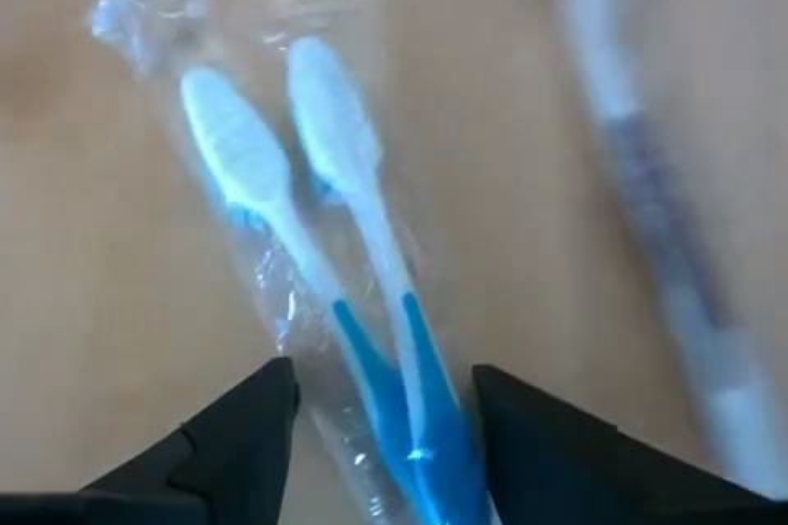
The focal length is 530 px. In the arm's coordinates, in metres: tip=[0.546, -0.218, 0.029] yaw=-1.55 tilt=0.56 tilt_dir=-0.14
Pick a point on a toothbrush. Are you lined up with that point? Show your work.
Toothbrush: at (334, 123)
Where the gripper would land: (382, 384)
Offset right in the image: about -0.011 m
Offset up in the image: about 0.049 m
Image right, in the arm's axes = (cos(yaw), sin(yaw)) = (cos(-1.55), sin(-1.55)) = (0.021, -1.000)
Image up, in the arm's axes = (-sin(yaw), cos(yaw)) = (1.000, 0.021)
Move = offset right * image right + offset up * image up = -0.011 * (0.021, -1.000) + 0.049 * (1.000, 0.021) = (0.049, 0.012) m
Target = tip + move = (0.546, -0.218) + (0.049, 0.012) = (0.595, -0.206) m
Distance to move = sqrt(0.049^2 + 0.012^2) = 0.050 m
Lined up (within 0.02 m)? 0.050 >= 0.02, so no
